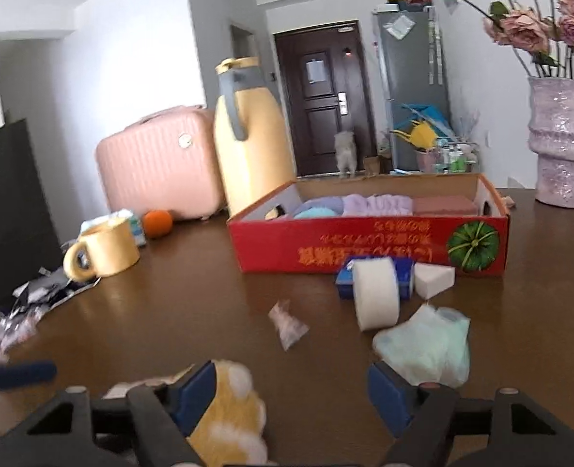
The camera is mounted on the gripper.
1. What's the straight distance from point (x=455, y=347) over to point (x=392, y=37) in millimeters? Tell me briefly.
Roughly 3198 mm in a straight line.
2. I want to know how far point (x=315, y=113) is from point (x=280, y=319). Measure in millimeters. Tell me briefly.
Roughly 4831 mm.
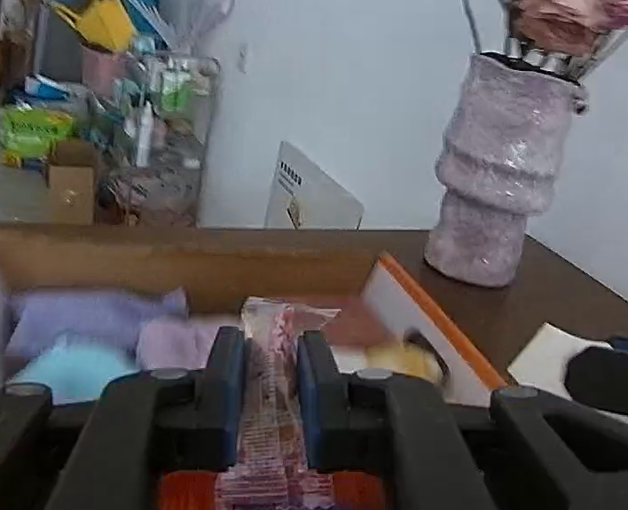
3. What's the straight distance from point (x=411, y=28) over to point (x=433, y=196) in millimeters? Tell me briefly.
Roughly 328 mm in a straight line.
4. I want to know how far point (x=427, y=89) is from point (x=204, y=445). Measure in millimeters. Tell me briefly.
Roughly 1152 mm.
